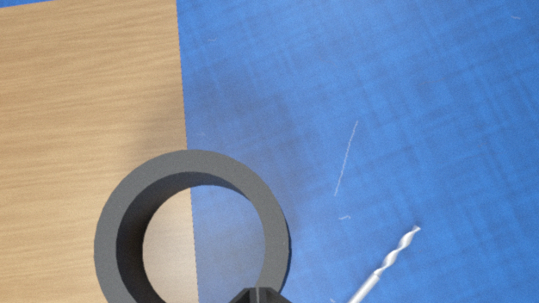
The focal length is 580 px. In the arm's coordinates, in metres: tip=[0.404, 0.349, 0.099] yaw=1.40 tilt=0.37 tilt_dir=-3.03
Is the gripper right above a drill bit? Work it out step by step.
Drill bit: at (377, 274)
Spot straight below the gripper: (287, 281)
Gap right in the image ~ 0.050 m
Gap up in the image ~ 0.002 m
Image right, in the arm's axes = (cos(yaw), sin(yaw)) = (cos(1.40), sin(1.40)) = (0.170, 0.985)
Image up, in the arm's axes = (-sin(yaw), cos(yaw)) = (-0.985, 0.170)
Move = gap right * image right + gap up * image up = 0.050 * (0.170, 0.985) + 0.002 * (-0.985, 0.170) = (0.007, 0.050) m
Target = tip + move = (0.404, 0.349) + (0.007, 0.050) = (0.411, 0.399) m
Length of the move = sqrt(0.007**2 + 0.050**2) = 0.050 m
Lined up (within 0.02 m)? 0.050 >= 0.02, so no
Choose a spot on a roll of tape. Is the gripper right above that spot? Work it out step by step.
Roll of tape: at (133, 223)
Spot straight below the gripper: (287, 281)
Gap right in the image ~ -0.081 m
Gap up in the image ~ 0.035 m
Image right, in the arm's axes = (cos(yaw), sin(yaw)) = (cos(1.40), sin(1.40)) = (0.170, 0.985)
Image up, in the arm's axes = (-sin(yaw), cos(yaw)) = (-0.985, 0.170)
Move = gap right * image right + gap up * image up = -0.081 * (0.170, 0.985) + 0.035 * (-0.985, 0.170) = (-0.048, -0.074) m
Target = tip + move = (0.404, 0.349) + (-0.048, -0.074) = (0.356, 0.275) m
Length of the move = sqrt((-0.048)**2 + (-0.074)**2) = 0.088 m
Lined up (within 0.02 m)? 0.088 >= 0.02, so no
